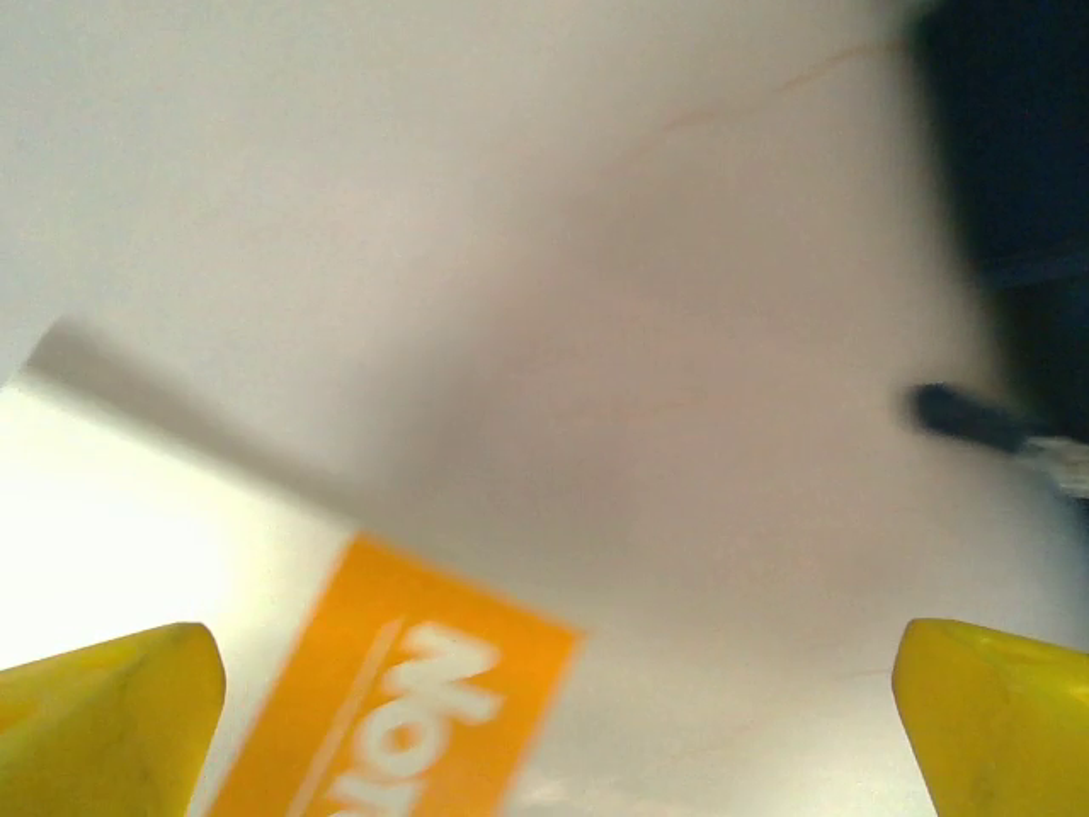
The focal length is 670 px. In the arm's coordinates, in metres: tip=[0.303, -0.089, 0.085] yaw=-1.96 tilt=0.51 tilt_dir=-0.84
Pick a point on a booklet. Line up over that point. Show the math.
Booklet: pixel (399, 707)
Going straight down, the gripper lands at: (489, 555)
Error right in the image ≈ -0.021 m
Error up in the image ≈ -0.035 m
Image right, in the arm's axes = (cos(yaw), sin(yaw)) = (cos(-1.96), sin(-1.96)) = (-0.379, -0.925)
Image up, in the arm's axes = (-sin(yaw), cos(yaw)) = (0.925, -0.379)
Move = error right × image right + error up × image up = -0.021 × (-0.379, -0.925) + (-0.035) × (0.925, -0.379) = (-0.024, 0.033) m
Goal = tip + move = (0.303, -0.089) + (-0.024, 0.033) = (0.279, -0.056) m
Distance to move = √((-0.024)² + 0.033²) = 0.041 m
Lined up before the move (within 0.02 m)? 0.041 ≥ 0.02, so no
